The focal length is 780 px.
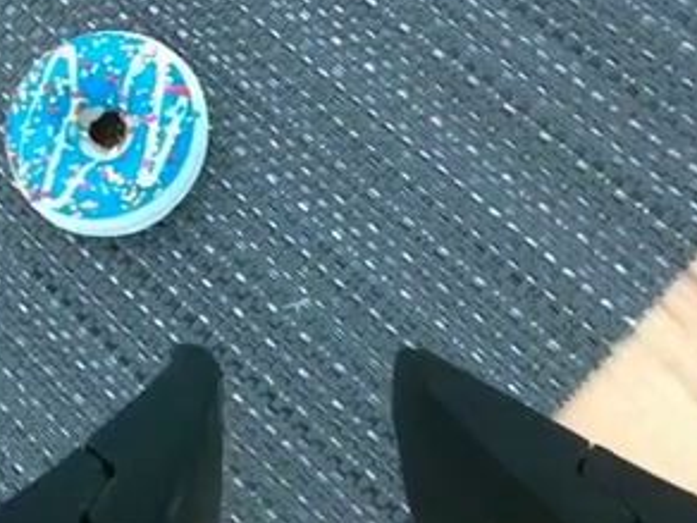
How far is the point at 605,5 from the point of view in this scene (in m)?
0.186

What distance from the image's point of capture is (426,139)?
18.4 centimetres

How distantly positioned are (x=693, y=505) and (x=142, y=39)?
0.481 feet

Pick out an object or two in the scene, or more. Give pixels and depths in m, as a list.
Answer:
- blue donut (103,132): 0.171 m

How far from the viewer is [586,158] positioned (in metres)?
0.182

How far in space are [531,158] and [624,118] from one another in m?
0.022

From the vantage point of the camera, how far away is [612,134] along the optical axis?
0.183 m

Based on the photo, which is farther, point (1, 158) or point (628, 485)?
point (1, 158)

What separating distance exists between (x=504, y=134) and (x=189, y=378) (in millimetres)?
114

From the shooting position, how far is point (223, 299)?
18.2 cm

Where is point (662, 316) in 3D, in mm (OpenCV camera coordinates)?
(66, 12, 178)

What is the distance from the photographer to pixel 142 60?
17.2 centimetres

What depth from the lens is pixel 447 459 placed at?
0.088 meters

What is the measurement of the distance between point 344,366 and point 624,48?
96mm

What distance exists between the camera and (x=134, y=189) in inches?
6.58

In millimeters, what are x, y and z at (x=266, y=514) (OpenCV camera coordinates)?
(-19, 57, 176)

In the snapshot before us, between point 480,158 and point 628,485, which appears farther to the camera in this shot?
point 480,158

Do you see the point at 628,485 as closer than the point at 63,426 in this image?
Yes
